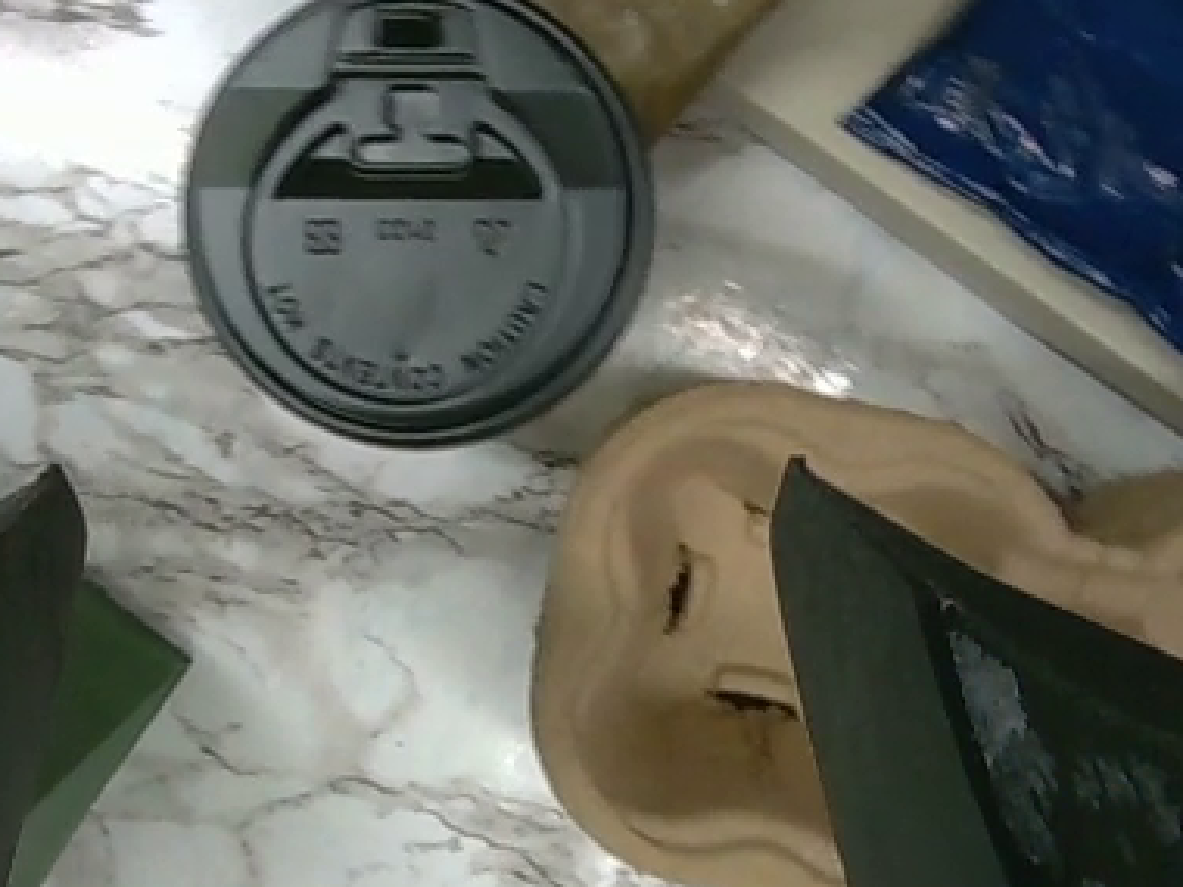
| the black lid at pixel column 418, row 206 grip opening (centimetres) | 9 |
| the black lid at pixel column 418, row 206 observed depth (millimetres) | 223 |
